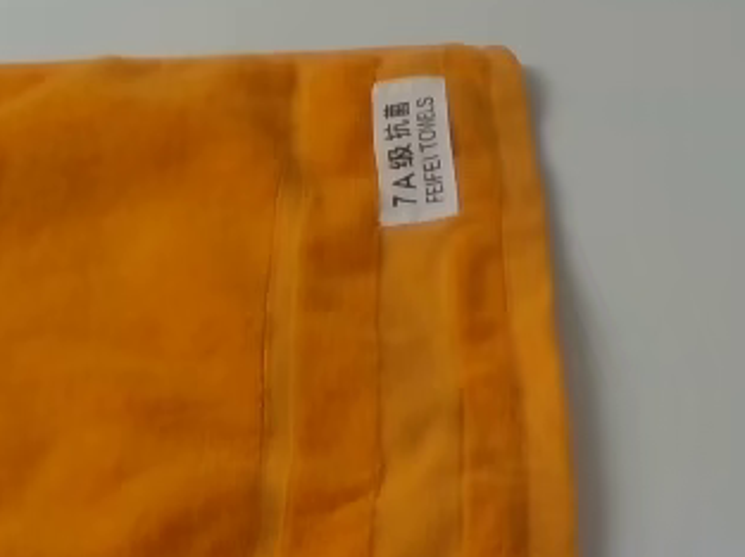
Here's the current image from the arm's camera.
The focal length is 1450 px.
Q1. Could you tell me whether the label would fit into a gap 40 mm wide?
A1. yep

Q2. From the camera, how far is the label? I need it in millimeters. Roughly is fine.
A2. 522 mm from the camera.

